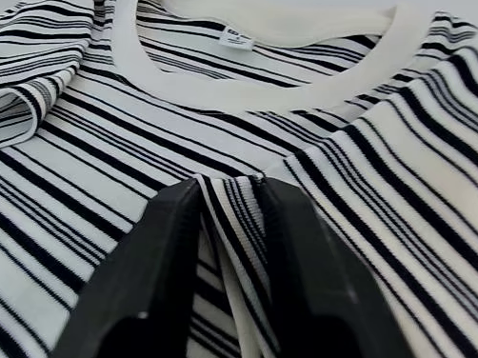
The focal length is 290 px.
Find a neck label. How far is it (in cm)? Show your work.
Position in the image: (237, 40)
Endpoints: (221, 35), (252, 45)
Size in pixels = √((252 - 221)² + (45 - 35)²) = 33 px
True size ≈ 1.9 cm
Distance = focal length · true size / size in pixels = 290 · 1.9 / 33 = 16.7 cm
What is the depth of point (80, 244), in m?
0.106
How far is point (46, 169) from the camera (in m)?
0.125
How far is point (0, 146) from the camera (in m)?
0.135
